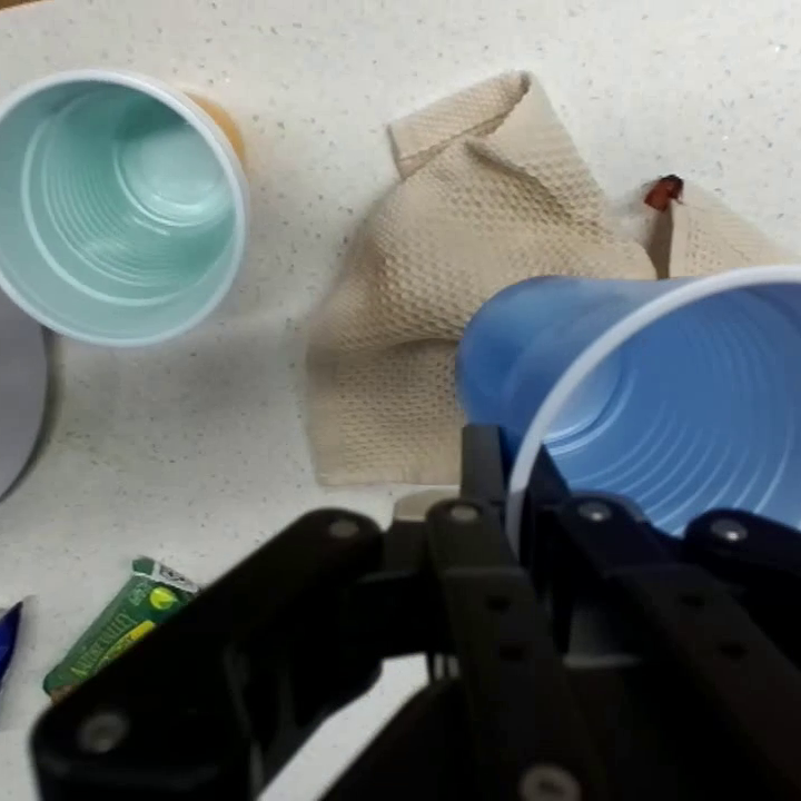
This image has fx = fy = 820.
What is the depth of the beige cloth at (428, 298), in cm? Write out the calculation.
True size ≈ 19.0 cm
Endpoints: (307, 423), (574, 150)
Size in pixels = √((574 − 307)² + (423 − 150)²) = 382 px
Distance from the camera = focal length × true size / size in pixels = 820 × 19.0 / 382 = 40.8 cm
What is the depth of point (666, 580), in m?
0.102
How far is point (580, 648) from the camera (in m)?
0.126
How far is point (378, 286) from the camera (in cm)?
38.0
